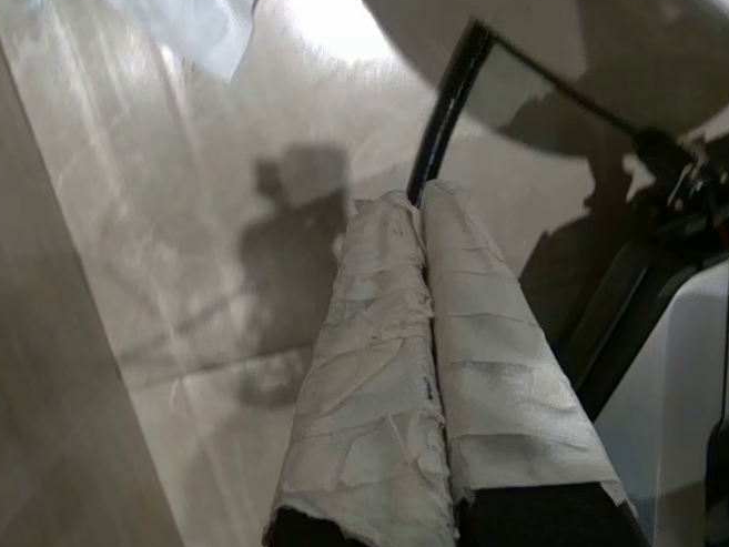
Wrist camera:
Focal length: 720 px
Estimate the camera's range to the floor located at <291, 285>.
(A) 312.7 centimetres (B) 674.8 centimetres (C) 67.1 centimetres (D) 144.9 centimetres
(C)
Please determine how far apart the floor located at <291, 285> and the surface at <508, 27> are.
(A) 16.5 centimetres (B) 53.6 centimetres (C) 29.8 centimetres
(C)
Measure the straight-line distance from the surface at <79, 14> to the surface at <211, 449>.
(A) 42.3 centimetres (B) 103.0 centimetres (C) 160.8 centimetres (D) 66.0 centimetres
(A)
Need depth of the surface at <79, 14> from the camera.
(A) 61.6 centimetres (B) 38.9 centimetres
(A)
Measure the surface at <253, 77> to the surface at <682, 366>, straight line.
(A) 25.8 centimetres (B) 41.5 centimetres
(B)
Tell me how far into the scene the surface at <253, 77> sits, measured from the camera.
(A) 101.2 centimetres (B) 62.7 centimetres
(B)
Along the viewing direction, how far away is the surface at <682, 366>?
(A) 133.5 centimetres (B) 24.0 centimetres (C) 42.5 centimetres (D) 75.3 centimetres
(C)
